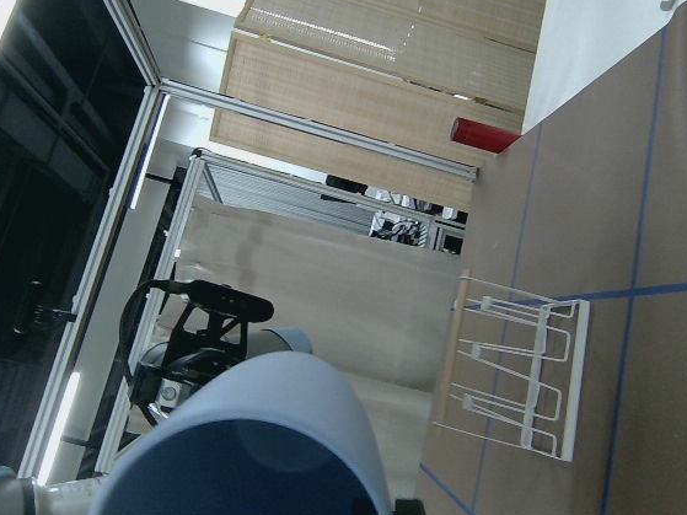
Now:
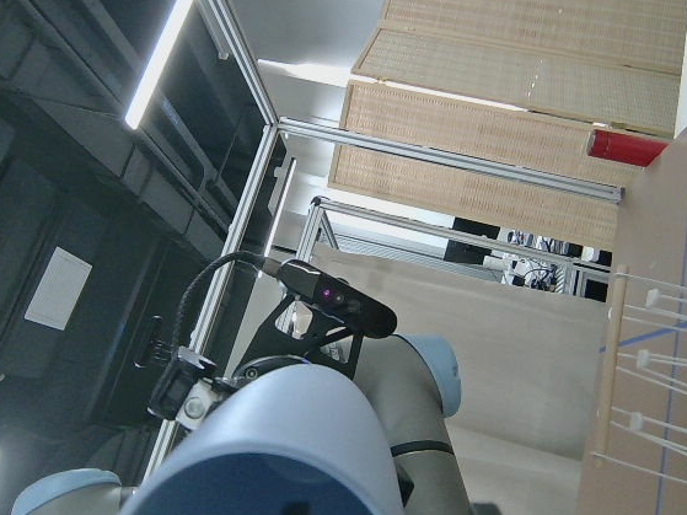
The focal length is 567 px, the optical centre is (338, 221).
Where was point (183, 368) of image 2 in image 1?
moved
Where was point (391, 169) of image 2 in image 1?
[273, 131]
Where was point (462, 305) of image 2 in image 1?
[336, 258]
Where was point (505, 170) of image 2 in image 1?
[379, 146]
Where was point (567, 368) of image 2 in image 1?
[423, 313]
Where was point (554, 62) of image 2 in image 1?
[430, 30]
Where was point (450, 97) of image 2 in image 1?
[332, 60]
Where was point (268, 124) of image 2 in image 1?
[149, 85]
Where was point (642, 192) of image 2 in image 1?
[492, 178]
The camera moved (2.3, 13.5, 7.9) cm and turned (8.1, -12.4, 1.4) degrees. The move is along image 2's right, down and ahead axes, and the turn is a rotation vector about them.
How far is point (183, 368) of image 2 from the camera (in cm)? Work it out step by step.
In image 1: it moved, so can't triangulate
Depth ≈ 35.7 cm
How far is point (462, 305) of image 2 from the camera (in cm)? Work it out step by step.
In image 1: (336, 258)
Lens distortion: small
Without the rotation = (336, 258) rotated by (-8.1, 12.4, -1.4) degrees = (464, 340)
Shift in y = 340 - 305 = 35 px
Pixels from centre = 340 - 221 = 119 px
Depth = (focal length × move down - pixels from centre × move ahead) / shift = (567 × 13.5 - 119 × 7.9) / 35 = (7654.5 - 940.1) / 35 = 6714.4 / 35 = 191.8 cm
